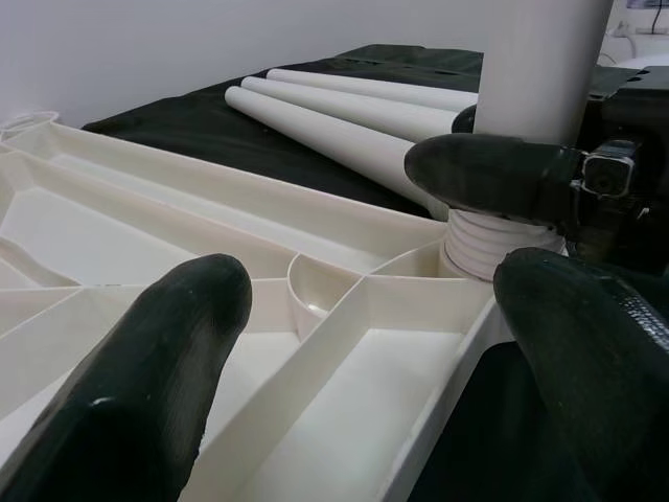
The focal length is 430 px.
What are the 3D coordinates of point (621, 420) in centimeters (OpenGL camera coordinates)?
(4.2, -2.6, -6.3)

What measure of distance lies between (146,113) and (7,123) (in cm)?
12.4

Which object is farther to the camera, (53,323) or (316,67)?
(316,67)

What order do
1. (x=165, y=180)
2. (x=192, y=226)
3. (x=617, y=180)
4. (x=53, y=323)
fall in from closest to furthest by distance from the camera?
(x=617, y=180), (x=53, y=323), (x=192, y=226), (x=165, y=180)

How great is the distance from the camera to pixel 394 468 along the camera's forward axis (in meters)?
0.119

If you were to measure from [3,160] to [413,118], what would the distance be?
12.68 inches

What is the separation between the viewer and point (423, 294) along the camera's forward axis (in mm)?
168

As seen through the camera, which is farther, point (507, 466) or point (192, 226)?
point (192, 226)

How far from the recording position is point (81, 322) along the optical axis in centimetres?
17.5

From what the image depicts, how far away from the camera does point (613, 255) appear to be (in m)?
0.127

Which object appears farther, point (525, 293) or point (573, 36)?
point (573, 36)

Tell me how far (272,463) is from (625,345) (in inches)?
4.23

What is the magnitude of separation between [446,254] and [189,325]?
12.6 cm

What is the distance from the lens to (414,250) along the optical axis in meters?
0.187

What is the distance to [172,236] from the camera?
24.5 cm

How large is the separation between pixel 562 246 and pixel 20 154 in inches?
15.62

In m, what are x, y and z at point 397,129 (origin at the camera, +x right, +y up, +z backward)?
(0.043, 0.087, -0.313)

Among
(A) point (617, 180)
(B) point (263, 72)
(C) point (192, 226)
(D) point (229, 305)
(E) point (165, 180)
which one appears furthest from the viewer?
(B) point (263, 72)

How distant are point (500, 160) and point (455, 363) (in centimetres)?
7.1

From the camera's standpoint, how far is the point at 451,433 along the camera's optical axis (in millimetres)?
147

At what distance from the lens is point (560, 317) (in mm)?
75

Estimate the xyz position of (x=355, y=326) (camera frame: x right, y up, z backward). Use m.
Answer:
(0.006, -0.031, -0.169)

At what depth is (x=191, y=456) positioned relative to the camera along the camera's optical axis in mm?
70
